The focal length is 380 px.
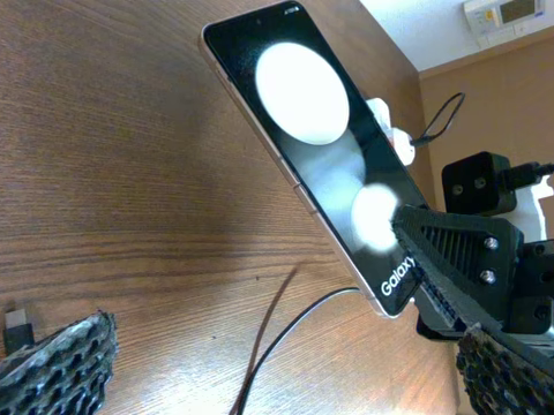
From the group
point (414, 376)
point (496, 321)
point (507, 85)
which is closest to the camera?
point (496, 321)

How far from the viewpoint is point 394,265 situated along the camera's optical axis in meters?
0.201

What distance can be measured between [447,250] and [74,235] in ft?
0.659

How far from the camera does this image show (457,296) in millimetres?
192

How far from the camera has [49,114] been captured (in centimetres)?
20.1

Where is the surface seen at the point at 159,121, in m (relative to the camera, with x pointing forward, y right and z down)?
(0.258, -0.079, -0.058)

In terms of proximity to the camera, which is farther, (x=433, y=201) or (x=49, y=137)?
(x=433, y=201)

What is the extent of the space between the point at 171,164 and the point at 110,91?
5.8 cm

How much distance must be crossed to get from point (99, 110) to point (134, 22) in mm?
72

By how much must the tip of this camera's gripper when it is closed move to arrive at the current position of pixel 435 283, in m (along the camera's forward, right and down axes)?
(0.104, 0.083, 0.007)

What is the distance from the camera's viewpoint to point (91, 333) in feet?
0.287

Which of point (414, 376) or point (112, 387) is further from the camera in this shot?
point (414, 376)

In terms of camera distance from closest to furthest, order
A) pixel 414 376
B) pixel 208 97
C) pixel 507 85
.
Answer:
pixel 208 97
pixel 414 376
pixel 507 85

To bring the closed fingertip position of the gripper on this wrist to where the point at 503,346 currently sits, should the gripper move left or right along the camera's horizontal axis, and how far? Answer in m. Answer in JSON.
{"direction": "right", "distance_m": 0.047}

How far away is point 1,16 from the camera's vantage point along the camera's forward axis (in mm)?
190

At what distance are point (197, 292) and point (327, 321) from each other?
182 millimetres

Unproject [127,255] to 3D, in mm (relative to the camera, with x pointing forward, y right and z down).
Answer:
(225, -88, 28)

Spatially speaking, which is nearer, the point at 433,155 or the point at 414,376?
the point at 414,376

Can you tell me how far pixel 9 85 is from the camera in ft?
0.618

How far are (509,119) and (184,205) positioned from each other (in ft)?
2.597

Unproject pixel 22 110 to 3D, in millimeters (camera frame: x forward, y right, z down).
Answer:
(191, -126, -49)

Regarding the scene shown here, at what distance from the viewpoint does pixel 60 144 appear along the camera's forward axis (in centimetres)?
20.4

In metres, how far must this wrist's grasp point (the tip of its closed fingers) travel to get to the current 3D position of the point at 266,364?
0.236

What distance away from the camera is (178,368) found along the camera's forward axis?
24.2cm

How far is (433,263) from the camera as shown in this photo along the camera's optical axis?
0.191m

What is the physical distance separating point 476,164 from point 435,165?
0.659m

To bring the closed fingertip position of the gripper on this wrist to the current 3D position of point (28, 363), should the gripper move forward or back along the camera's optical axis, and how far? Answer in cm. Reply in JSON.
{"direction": "back", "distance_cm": 2.5}
